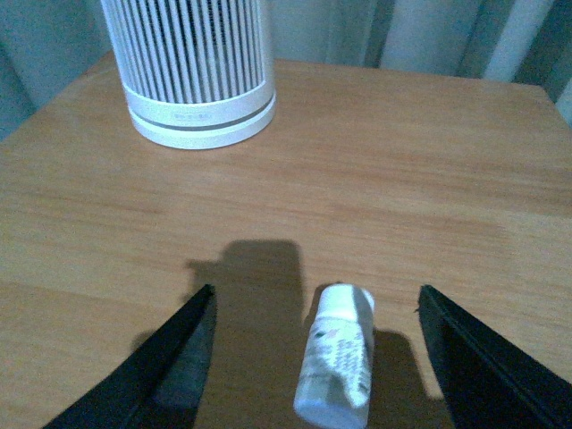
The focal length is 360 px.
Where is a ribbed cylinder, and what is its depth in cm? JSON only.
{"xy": [192, 72], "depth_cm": 23.8}
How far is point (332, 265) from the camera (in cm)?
19.7
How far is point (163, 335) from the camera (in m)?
0.079
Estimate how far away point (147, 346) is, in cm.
7.5
